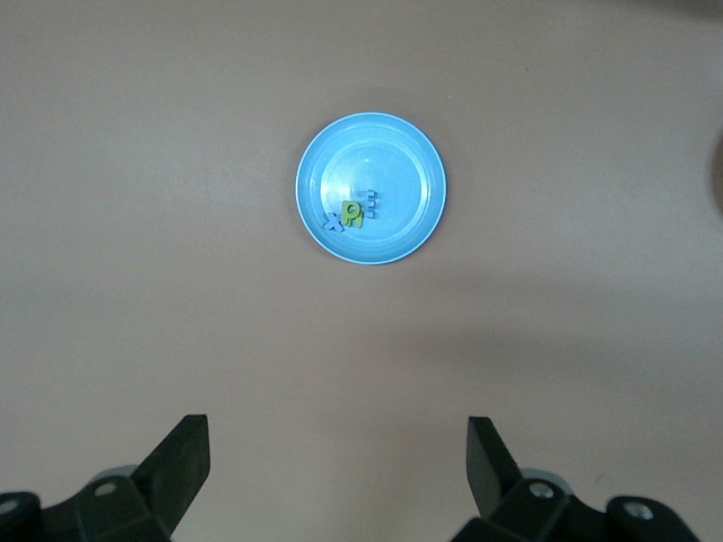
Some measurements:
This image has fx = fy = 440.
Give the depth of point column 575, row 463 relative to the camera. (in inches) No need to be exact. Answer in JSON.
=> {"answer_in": 26}
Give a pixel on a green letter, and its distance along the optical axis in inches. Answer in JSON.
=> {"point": [353, 213], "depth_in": 24}
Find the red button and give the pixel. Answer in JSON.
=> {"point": null}
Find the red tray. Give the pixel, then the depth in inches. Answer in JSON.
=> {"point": null, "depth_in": null}
